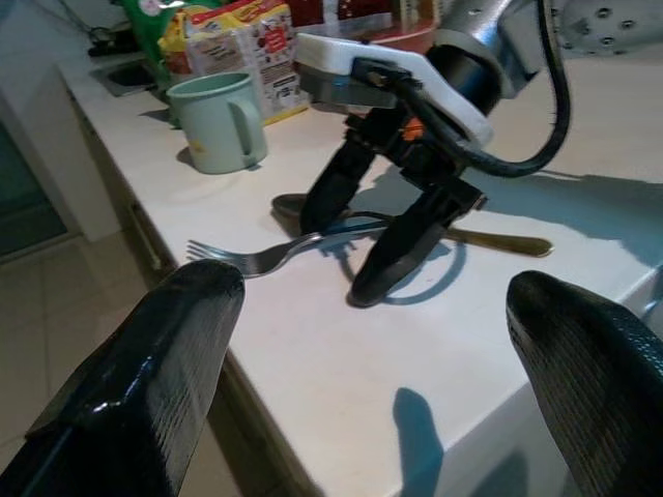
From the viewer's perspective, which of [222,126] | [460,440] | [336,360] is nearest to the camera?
[460,440]

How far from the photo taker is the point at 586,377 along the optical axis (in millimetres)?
70

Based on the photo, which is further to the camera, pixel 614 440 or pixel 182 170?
pixel 182 170

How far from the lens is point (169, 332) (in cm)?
6.6

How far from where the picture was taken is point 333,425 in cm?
17.2

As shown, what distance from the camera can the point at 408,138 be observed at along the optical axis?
22.3cm

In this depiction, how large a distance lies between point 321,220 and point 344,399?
135mm

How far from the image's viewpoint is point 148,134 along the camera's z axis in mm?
564

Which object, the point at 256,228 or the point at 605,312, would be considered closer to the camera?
the point at 605,312

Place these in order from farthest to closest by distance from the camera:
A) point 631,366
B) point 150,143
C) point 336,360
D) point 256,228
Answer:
point 150,143
point 256,228
point 336,360
point 631,366

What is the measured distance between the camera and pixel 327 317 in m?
0.23

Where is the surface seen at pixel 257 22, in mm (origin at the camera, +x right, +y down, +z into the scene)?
(-88, -254, 467)

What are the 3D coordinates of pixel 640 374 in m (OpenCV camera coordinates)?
(0.044, 0.018, 0.060)

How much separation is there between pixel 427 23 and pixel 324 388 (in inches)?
17.75

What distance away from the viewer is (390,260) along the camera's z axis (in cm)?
21.7

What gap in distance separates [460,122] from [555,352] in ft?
0.52

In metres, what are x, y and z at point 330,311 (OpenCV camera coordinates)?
(-0.003, 0.034, 0.228)

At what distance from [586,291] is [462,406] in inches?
4.09

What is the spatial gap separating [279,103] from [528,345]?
48.3cm

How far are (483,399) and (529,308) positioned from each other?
99 mm

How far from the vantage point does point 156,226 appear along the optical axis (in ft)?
1.13

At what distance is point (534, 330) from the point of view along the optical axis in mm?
87
